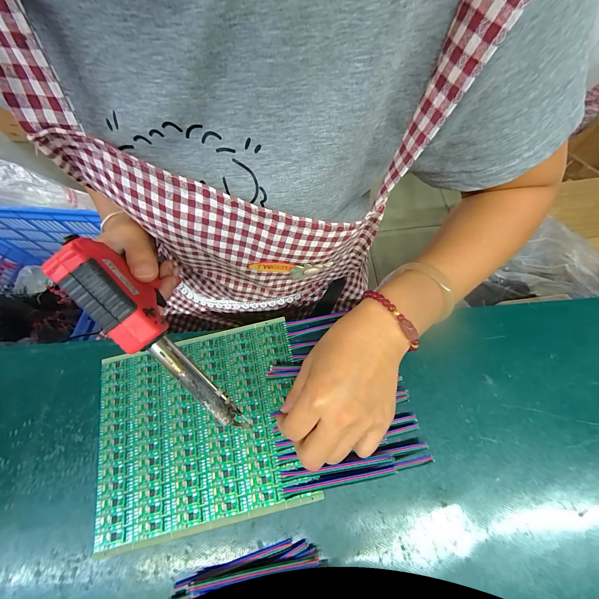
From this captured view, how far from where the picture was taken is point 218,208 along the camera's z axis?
0.19 meters

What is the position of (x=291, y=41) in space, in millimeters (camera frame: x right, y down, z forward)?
(-4, -132, 133)

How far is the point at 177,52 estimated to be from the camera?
136 millimetres

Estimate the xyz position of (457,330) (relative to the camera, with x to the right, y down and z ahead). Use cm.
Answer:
(16.2, 3.2, 26.6)

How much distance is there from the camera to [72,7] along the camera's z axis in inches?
5.15

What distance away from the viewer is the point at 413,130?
0.17 meters

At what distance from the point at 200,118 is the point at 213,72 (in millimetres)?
27

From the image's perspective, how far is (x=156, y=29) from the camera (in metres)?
0.13

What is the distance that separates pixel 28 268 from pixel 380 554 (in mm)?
1408

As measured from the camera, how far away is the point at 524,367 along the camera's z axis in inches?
9.80

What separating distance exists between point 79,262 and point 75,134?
7.7 cm

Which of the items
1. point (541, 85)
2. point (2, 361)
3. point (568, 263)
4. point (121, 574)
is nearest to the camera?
point (541, 85)

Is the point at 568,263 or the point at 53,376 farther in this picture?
the point at 568,263

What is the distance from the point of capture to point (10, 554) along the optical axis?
0.705 ft

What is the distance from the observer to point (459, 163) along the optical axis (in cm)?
21.7

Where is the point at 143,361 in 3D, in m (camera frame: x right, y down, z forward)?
(-0.161, 0.064, 0.269)

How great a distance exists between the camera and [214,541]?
21.4 cm

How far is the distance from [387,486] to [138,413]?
0.782ft

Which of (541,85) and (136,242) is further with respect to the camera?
(136,242)

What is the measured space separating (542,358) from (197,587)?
1.166 ft

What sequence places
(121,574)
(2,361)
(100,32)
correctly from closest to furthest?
(100,32) < (121,574) < (2,361)

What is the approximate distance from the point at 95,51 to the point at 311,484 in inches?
13.13

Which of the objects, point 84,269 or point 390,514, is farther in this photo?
point 390,514
